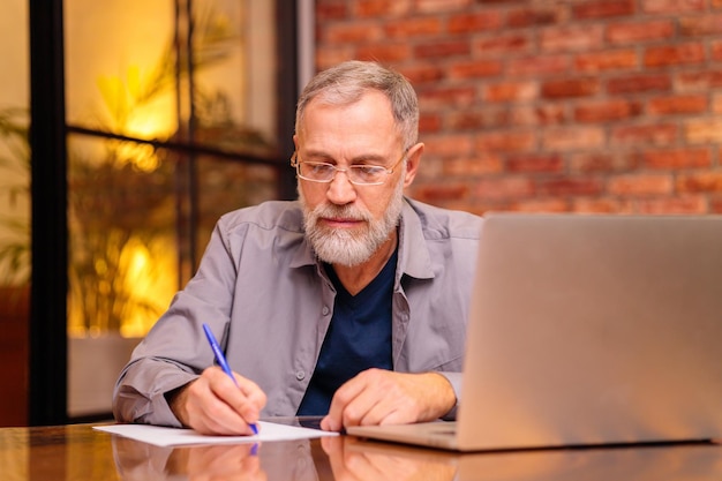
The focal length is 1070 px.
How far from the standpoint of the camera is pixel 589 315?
128cm

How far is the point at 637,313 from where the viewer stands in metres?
1.30

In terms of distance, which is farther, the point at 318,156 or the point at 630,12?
the point at 630,12

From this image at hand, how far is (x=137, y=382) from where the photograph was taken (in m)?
1.75

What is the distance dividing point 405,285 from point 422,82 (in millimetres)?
2124

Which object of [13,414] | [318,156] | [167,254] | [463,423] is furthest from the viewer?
[167,254]

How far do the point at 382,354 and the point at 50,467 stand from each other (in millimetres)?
900

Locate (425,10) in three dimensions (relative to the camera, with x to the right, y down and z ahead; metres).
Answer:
(0.25, -0.88, 4.11)

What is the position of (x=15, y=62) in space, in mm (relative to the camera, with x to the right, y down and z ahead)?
(-1029, -529, 3193)

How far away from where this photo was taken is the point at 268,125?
440 cm

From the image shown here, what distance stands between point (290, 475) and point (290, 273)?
955 millimetres

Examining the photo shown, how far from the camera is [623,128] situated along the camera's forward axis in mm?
3775

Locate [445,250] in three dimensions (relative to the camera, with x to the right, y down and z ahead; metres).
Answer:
(0.17, 0.02, 2.18)

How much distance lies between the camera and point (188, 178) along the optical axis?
12.9ft

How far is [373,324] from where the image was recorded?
6.84ft

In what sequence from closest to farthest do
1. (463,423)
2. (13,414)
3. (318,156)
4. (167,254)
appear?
1. (463,423)
2. (318,156)
3. (13,414)
4. (167,254)

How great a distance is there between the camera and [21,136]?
3.22m

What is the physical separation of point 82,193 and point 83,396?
656mm

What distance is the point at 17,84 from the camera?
321cm

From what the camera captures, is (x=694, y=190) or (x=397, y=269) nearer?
(x=397, y=269)

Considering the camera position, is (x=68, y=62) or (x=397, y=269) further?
(x=68, y=62)

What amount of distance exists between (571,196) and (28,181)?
1.86 metres

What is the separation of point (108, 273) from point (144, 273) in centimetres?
19
